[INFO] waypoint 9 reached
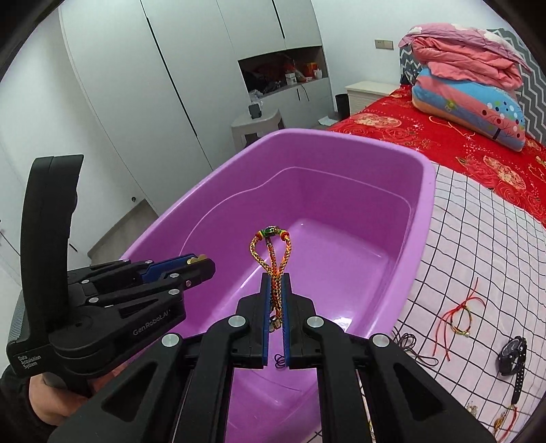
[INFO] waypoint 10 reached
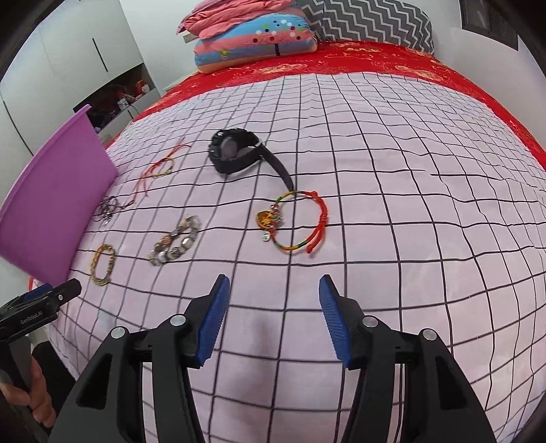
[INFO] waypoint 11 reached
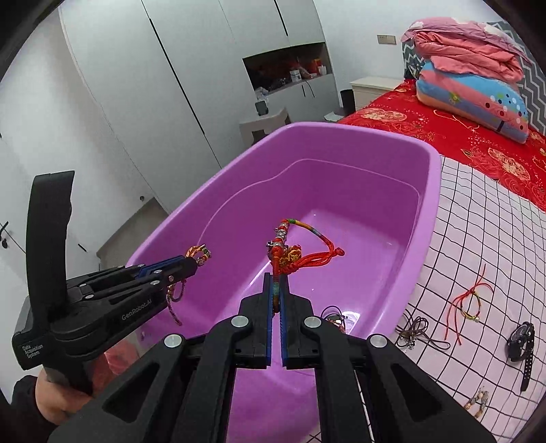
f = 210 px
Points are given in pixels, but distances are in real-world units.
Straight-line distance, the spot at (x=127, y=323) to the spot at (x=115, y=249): two hundred five centimetres.
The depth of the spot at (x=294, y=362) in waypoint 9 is seven centimetres.
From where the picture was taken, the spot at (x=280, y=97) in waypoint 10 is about forty centimetres away.
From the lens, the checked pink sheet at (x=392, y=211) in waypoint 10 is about eighteen centimetres away.
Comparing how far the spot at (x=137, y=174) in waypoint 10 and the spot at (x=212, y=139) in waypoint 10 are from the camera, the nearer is the spot at (x=212, y=139) in waypoint 10.
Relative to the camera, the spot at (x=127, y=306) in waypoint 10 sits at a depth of eighteen centimetres.
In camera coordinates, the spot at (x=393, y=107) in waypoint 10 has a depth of thirty-one centimetres.
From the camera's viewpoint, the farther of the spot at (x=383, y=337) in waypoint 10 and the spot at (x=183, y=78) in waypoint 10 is the spot at (x=183, y=78) in waypoint 10.
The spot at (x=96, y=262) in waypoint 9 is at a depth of one hundred forty-three centimetres.
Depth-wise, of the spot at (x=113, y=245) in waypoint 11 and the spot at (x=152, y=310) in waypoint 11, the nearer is the spot at (x=152, y=310) in waypoint 11.
